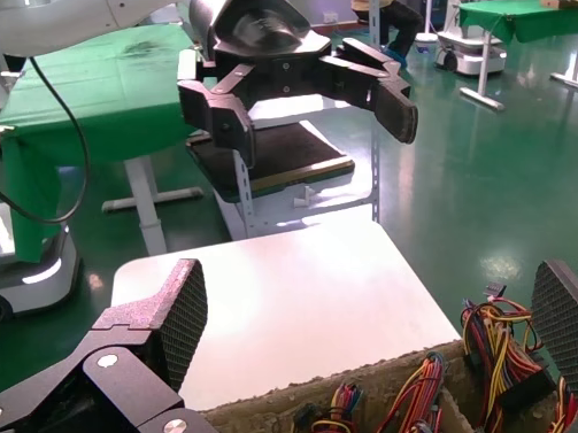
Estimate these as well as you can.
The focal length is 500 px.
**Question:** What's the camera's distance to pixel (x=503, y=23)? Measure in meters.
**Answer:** around 2.971 m

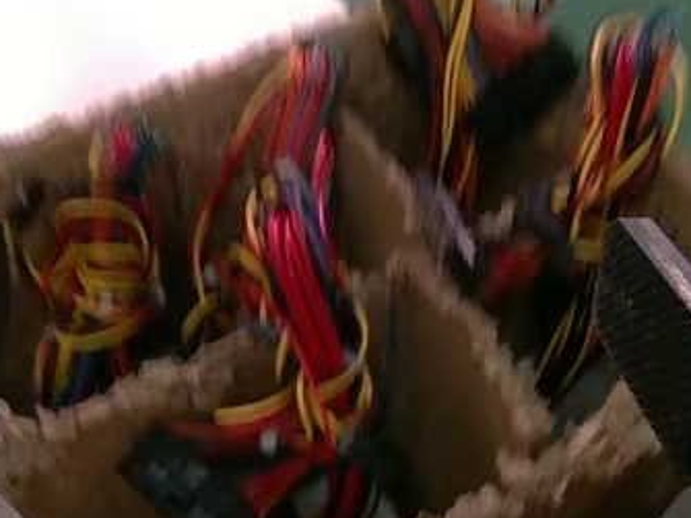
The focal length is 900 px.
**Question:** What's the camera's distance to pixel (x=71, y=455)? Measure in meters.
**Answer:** around 0.288 m

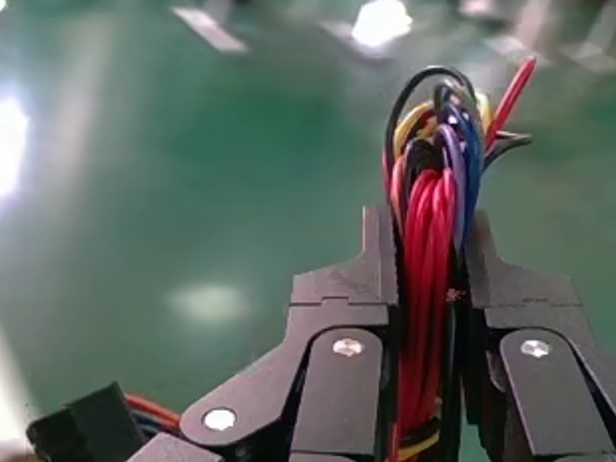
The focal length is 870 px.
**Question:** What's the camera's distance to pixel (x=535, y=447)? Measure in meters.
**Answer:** around 0.092 m

